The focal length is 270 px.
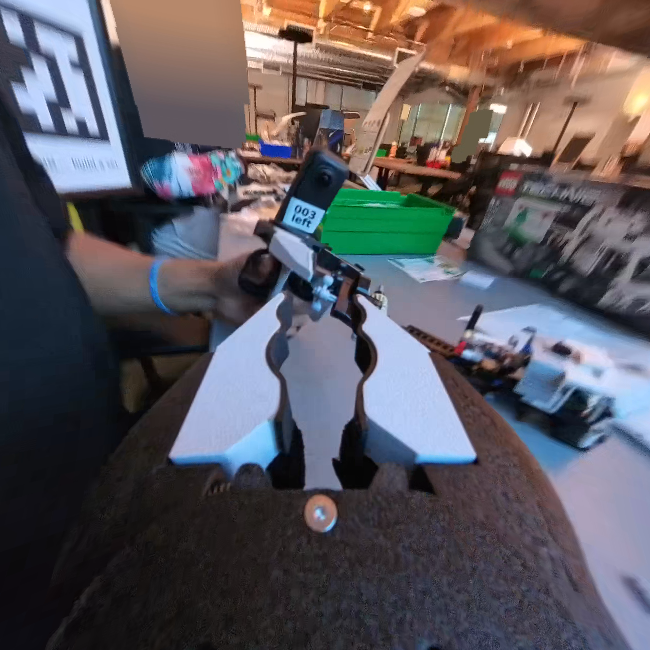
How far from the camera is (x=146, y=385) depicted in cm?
109.6

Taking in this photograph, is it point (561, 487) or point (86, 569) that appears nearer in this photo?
point (86, 569)

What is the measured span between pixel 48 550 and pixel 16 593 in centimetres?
1.9

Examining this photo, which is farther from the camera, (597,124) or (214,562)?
(597,124)

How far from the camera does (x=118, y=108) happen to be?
1.677ft

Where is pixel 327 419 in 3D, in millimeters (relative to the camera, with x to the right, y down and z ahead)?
(2, 82, 237)

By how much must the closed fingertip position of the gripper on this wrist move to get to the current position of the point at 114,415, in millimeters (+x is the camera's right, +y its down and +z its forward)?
(-178, 92, 79)

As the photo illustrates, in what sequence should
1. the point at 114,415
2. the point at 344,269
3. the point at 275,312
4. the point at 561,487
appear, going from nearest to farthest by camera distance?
1. the point at 275,312
2. the point at 344,269
3. the point at 561,487
4. the point at 114,415

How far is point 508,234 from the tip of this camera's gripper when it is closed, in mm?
559

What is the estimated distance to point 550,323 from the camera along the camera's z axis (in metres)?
0.407

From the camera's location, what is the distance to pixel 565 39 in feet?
14.947

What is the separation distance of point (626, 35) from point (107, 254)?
6.937 metres

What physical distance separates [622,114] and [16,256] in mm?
7548

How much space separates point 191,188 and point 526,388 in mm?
976

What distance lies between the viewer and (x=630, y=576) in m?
0.161

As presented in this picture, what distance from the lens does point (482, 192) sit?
1561mm

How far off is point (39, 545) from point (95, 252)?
0.261m

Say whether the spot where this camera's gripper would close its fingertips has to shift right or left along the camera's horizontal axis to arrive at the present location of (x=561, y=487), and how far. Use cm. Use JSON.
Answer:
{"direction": "right", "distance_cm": 17.7}

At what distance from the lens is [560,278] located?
48.0 cm

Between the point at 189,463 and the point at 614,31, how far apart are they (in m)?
6.830

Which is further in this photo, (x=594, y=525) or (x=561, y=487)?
(x=561, y=487)

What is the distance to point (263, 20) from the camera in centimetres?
476.7

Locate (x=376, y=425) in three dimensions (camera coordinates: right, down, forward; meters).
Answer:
(0.013, 0.026, 0.069)

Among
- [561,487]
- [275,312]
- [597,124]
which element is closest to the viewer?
[275,312]

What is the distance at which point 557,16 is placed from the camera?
3.531 m

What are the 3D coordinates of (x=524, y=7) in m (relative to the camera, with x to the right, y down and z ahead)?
(2.493, -3.963, 3.401)

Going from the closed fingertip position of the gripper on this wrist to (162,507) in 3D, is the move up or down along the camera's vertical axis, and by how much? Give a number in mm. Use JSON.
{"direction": "down", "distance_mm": 51}
